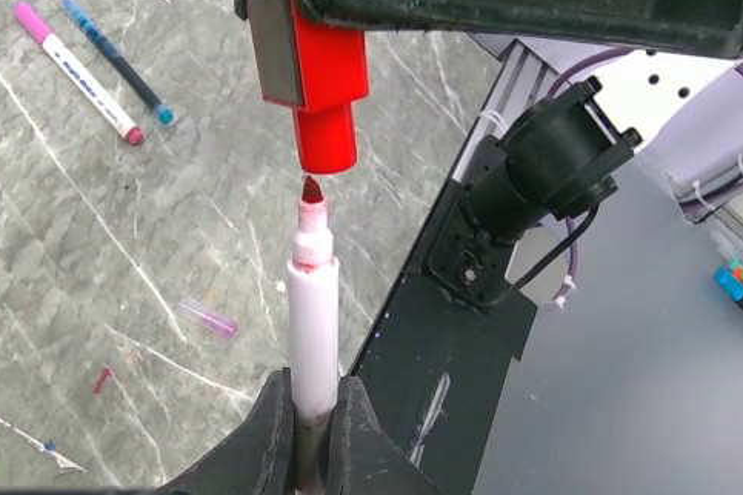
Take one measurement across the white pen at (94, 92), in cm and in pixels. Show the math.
True size ~ 12.7 cm
Edge pixels: (16, 5), (141, 144)
Apparent size = sqrt((141 - 16)**2 + (144 - 5)**2) = 187 px
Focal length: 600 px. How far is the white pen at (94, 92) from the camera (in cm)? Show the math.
Depth = focal length * true size / apparent size = 600 * 12.7 / 187 = 40.7 cm
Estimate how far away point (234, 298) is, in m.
0.407
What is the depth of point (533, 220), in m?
0.504
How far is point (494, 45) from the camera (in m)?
0.706
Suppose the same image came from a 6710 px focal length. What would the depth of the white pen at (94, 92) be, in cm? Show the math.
Depth = focal length * true size / apparent size = 6710 * 12.7 / 187 = 455.7 cm
